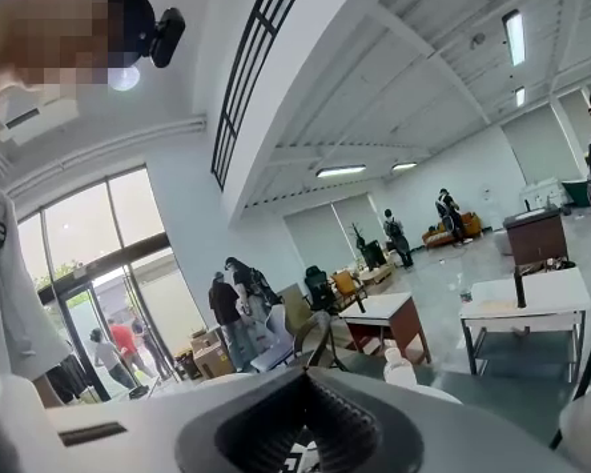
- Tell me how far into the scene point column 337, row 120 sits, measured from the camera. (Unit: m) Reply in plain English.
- Point column 337, row 120 sits about 2.6 meters away.
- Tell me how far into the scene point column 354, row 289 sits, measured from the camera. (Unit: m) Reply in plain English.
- Point column 354, row 289 sits about 4.1 meters away.
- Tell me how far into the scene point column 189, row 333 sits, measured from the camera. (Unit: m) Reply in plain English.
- Point column 189, row 333 sits about 3.4 meters away.
